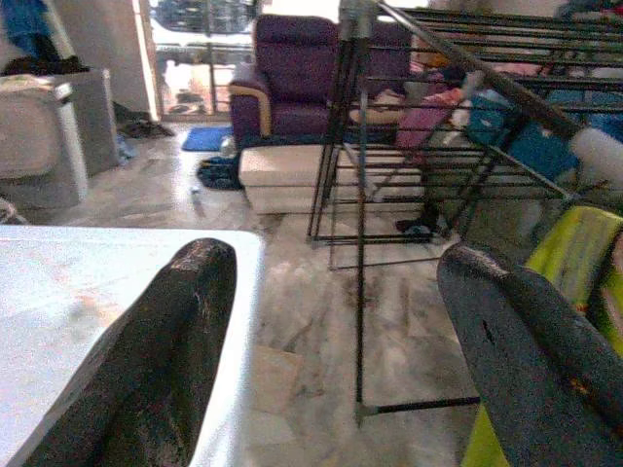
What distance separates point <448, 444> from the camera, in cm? 90.3 centimetres
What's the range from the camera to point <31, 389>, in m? 0.237 metres
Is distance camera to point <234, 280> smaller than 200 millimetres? yes
